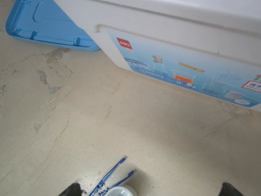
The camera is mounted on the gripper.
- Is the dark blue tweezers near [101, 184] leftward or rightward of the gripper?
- Pretty sure it's left.
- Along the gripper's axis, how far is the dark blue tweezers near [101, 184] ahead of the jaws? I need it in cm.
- It's 9.1 centimeters.
